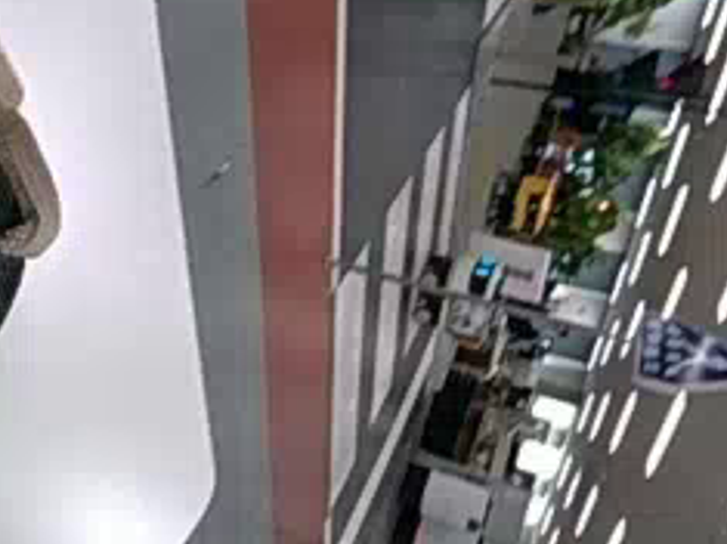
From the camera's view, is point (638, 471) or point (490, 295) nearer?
point (490, 295)

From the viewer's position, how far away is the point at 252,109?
240.2 cm

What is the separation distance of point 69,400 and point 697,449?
7.119 meters

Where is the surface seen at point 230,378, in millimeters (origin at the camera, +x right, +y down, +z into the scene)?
(-570, 454, 2820)

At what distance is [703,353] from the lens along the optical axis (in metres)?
3.224

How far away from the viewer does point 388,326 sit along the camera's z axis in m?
5.725

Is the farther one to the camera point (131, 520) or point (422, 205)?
point (422, 205)

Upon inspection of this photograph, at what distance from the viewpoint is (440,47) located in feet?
16.813

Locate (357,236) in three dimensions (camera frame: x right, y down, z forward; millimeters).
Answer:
(-54, -222, 4196)

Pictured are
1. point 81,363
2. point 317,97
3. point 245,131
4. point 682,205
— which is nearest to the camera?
point 81,363

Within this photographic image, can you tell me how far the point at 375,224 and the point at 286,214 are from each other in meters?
1.634

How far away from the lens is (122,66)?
471 mm

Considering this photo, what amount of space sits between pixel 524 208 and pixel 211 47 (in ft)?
25.391

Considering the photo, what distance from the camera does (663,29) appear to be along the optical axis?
1322.0 centimetres

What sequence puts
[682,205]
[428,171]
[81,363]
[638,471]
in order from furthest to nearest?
[682,205], [638,471], [428,171], [81,363]

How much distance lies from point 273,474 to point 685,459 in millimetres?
4777

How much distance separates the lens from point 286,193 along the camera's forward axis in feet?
9.585

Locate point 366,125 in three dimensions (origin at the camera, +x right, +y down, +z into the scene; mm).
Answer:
(5, -831, 3815)

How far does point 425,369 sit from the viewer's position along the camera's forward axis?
8.266 m

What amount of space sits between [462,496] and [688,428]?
280.8 cm

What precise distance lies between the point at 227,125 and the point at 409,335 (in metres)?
4.722

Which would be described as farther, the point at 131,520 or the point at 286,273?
the point at 286,273

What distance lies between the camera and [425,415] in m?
9.278
